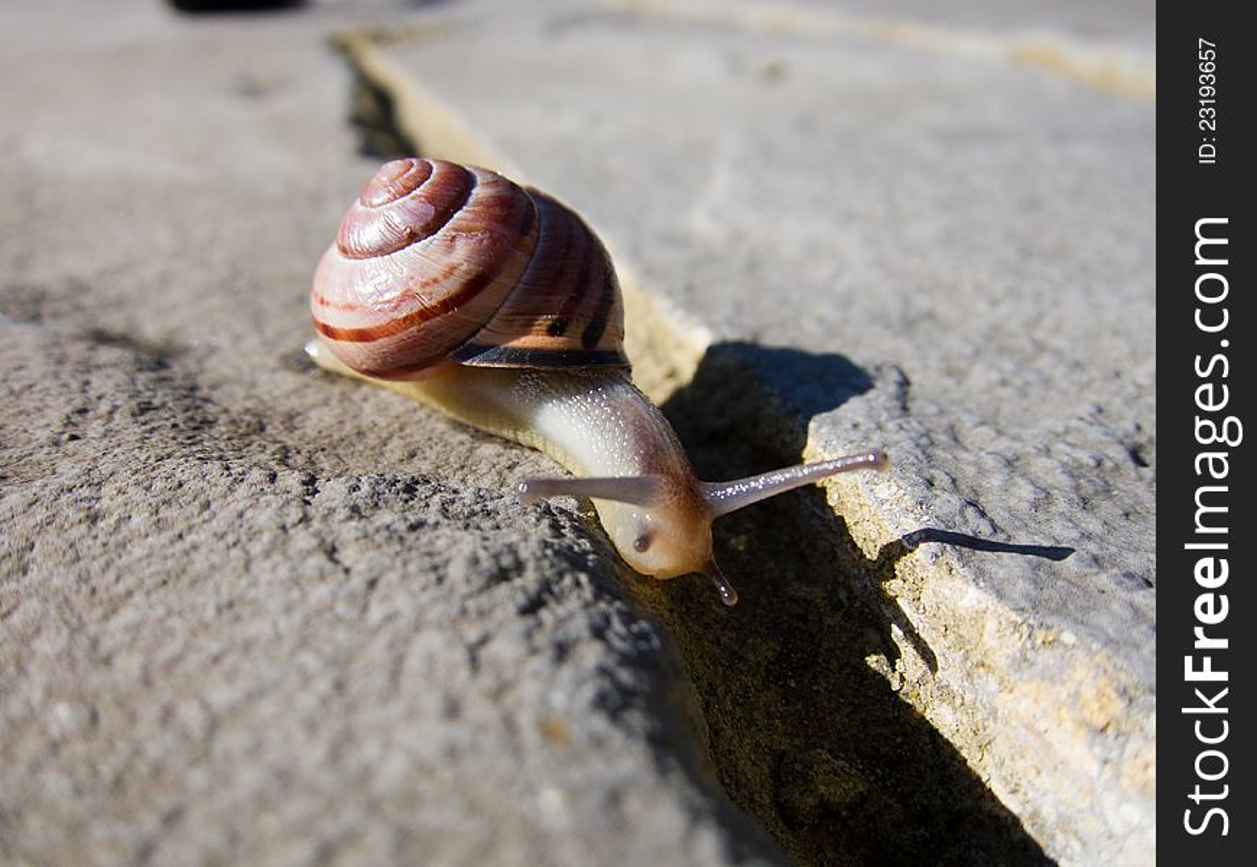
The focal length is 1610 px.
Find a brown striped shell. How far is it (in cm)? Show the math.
Position in the image: (464, 278)
Edges: (320, 263), (617, 292)
Size in the image = √((617 − 320)² + (292 − 263)²) = 298 px
Physical size ≈ 2.0 cm
Depth = focal length × physical size ÷ size in the image = 1610 × 2.0 ÷ 298 = 10.8 cm
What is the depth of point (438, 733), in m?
0.08
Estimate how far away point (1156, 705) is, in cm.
8.3
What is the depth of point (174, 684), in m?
0.08
